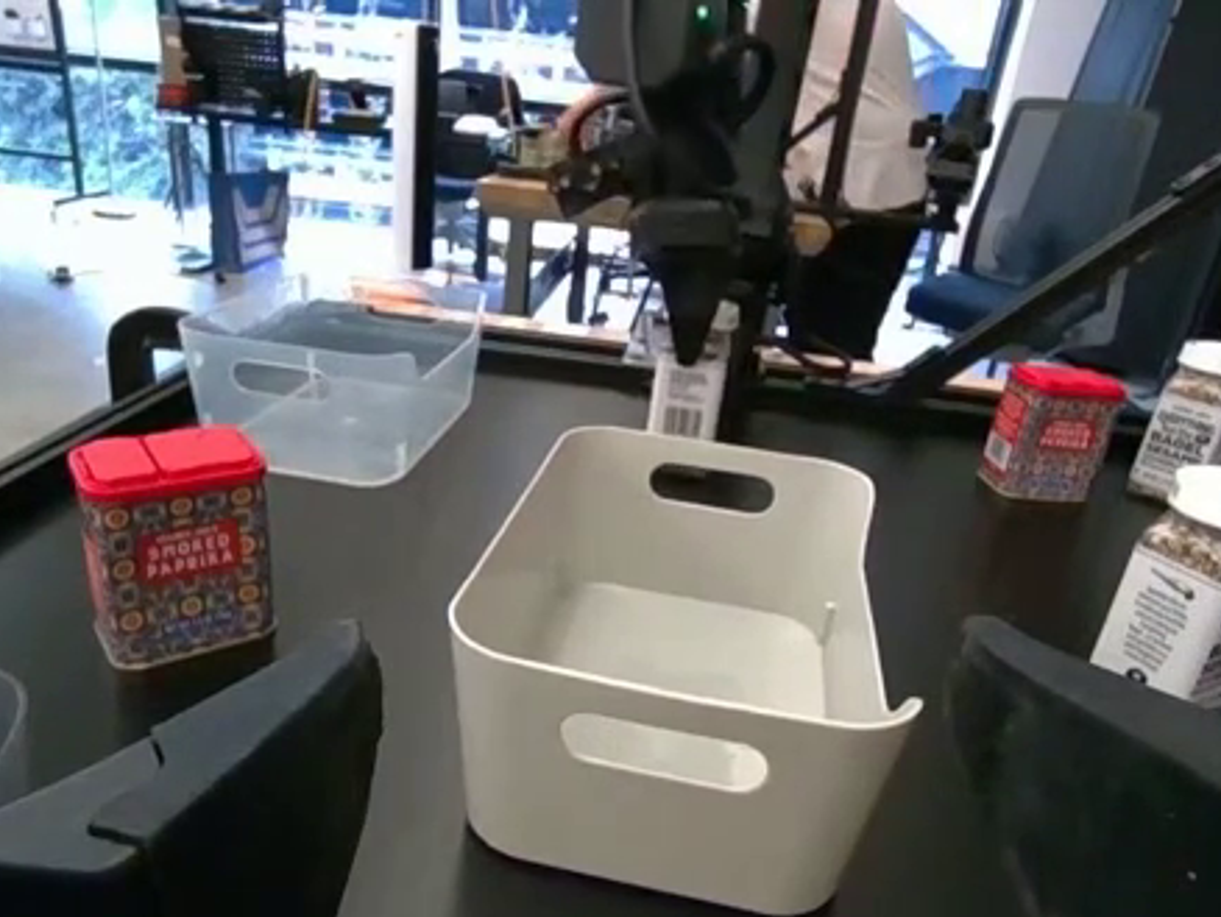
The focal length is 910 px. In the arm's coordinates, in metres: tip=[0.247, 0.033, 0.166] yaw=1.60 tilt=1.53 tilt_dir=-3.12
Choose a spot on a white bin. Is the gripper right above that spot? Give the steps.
White bin: pixel (728, 723)
Where the gripper would land: below the image
Error right in the image: about 0.041 m
Error up in the image: about 0.127 m
Image right, in the arm's axes = (cos(yaw), sin(yaw)) = (cos(1.60), sin(1.60)) = (-0.029, 1.000)
Image up, in the arm's axes = (-sin(yaw), cos(yaw)) = (-1.000, -0.029)
Move = error right * image right + error up * image up = 0.041 * (-0.029, 1.000) + 0.127 * (-1.000, -0.029) = (-0.128, 0.037) m
Target = tip + move = (0.247, 0.033) + (-0.128, 0.037) = (0.119, 0.070) m
Length of the move = sqrt((-0.128)^2 + 0.037^2) = 0.133 m
Lined up (within 0.02 m)? 0.133 >= 0.02, so no
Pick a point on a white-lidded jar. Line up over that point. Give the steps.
White-lidded jar: pixel (1205, 572)
Where the gripper would land: below the image
Error right in the image: about 0.256 m
Error up in the image: about 0.239 m
Image right, in the arm's axes = (cos(yaw), sin(yaw)) = (cos(1.60), sin(1.60)) = (-0.029, 1.000)
Image up, in the arm's axes = (-sin(yaw), cos(yaw)) = (-1.000, -0.029)
Move = error right * image right + error up * image up = 0.256 * (-0.029, 1.000) + 0.239 * (-1.000, -0.029) = (-0.246, 0.249) m
Target = tip + move = (0.247, 0.033) + (-0.246, 0.249) = (0.001, 0.282) m
Length of the move = sqrt((-0.246)^2 + 0.249^2) = 0.350 m
Lined up already (within 0.02 m)? 0.350 >= 0.02, so no
